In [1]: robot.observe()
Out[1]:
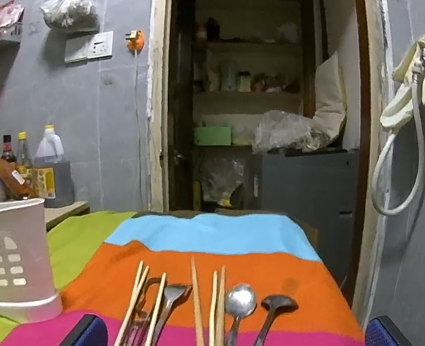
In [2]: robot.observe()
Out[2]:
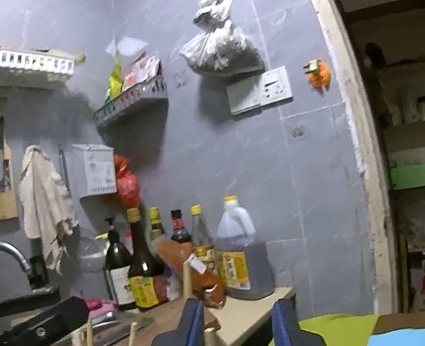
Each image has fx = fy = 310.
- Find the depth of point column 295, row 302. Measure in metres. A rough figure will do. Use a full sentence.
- Along the camera's viewing axis, point column 295, row 302 is 0.71 m out.
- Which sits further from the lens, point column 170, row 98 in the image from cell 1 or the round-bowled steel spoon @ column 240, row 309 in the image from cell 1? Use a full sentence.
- Of the round-bowled steel spoon @ column 240, row 309 in the image from cell 1 and point column 170, row 98 in the image from cell 1, the one farther from the camera is point column 170, row 98 in the image from cell 1.
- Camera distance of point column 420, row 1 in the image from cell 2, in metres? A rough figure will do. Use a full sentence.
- The z-distance from the camera to point column 420, row 1 in the image from cell 2 is 1.44 m.
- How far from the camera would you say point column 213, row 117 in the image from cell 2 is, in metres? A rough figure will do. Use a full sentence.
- The depth of point column 213, row 117 in the image from cell 2 is 0.85 m.
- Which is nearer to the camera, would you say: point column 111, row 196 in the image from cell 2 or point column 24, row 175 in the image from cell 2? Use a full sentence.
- Out of point column 111, row 196 in the image from cell 2 and point column 24, row 175 in the image from cell 2, closest to the camera is point column 24, row 175 in the image from cell 2.
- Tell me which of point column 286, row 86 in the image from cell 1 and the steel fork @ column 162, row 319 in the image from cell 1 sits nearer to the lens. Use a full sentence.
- Of the two, point column 286, row 86 in the image from cell 1 and the steel fork @ column 162, row 319 in the image from cell 1, the one nearest the camera is the steel fork @ column 162, row 319 in the image from cell 1.
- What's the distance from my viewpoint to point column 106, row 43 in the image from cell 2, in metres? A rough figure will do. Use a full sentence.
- In camera coordinates, point column 106, row 43 in the image from cell 2 has a depth of 1.09 m.
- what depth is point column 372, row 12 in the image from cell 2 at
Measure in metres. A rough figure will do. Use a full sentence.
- Point column 372, row 12 in the image from cell 2 sits 1.67 m from the camera.
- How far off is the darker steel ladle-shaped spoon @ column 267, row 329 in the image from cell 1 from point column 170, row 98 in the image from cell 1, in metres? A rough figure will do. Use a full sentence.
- From point column 170, row 98 in the image from cell 1 to the darker steel ladle-shaped spoon @ column 267, row 329 in the image from cell 1 it is 0.87 m.
